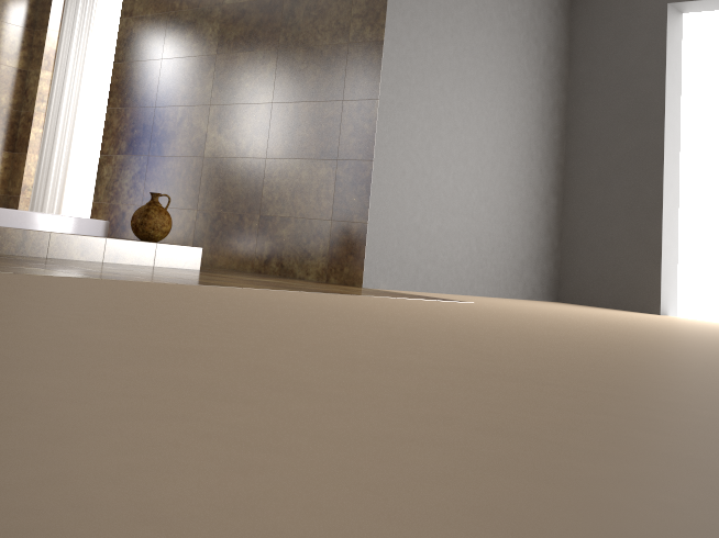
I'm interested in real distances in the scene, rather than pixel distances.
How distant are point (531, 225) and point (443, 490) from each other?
20.7 feet

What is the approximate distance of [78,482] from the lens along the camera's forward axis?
2.14ft

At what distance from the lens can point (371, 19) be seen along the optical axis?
554 cm

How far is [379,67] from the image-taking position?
5486 mm

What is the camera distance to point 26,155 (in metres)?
7.72

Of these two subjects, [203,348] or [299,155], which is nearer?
[203,348]

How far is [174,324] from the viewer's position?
6.11 feet

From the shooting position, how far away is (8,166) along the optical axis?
781 centimetres

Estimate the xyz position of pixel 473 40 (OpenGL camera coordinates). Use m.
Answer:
(0.77, 1.50, -6.23)

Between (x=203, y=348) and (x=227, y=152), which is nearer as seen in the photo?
(x=203, y=348)

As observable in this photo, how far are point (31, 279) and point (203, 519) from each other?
2.32 metres

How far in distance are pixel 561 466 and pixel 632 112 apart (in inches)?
255

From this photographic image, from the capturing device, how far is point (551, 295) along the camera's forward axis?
724 centimetres

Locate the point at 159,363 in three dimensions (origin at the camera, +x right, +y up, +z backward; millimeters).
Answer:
(-259, -120, -1275)

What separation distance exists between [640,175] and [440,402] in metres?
6.08

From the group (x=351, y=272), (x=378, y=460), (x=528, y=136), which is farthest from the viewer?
(x=528, y=136)

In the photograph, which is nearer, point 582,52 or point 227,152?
point 227,152

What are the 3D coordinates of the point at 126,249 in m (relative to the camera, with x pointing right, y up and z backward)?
(-1.20, 0.09, -4.93)

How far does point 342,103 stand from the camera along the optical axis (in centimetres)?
565

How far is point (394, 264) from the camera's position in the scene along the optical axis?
571cm

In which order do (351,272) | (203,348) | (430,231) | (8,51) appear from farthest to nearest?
(8,51) → (430,231) → (351,272) → (203,348)

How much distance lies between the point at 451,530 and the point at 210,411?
1.24ft

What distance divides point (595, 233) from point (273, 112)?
262cm
